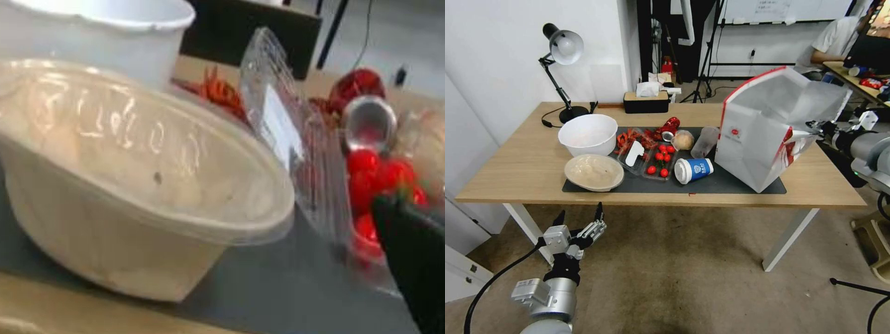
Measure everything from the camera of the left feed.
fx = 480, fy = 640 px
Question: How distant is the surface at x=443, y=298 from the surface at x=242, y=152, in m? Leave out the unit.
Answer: 0.201

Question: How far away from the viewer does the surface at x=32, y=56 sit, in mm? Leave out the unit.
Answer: 339

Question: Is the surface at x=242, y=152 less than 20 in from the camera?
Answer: Yep.

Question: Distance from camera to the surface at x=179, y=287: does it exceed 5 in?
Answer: Yep.

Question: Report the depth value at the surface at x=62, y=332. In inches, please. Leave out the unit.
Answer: 8.9

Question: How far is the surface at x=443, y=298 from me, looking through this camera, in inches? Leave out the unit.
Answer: 4.0

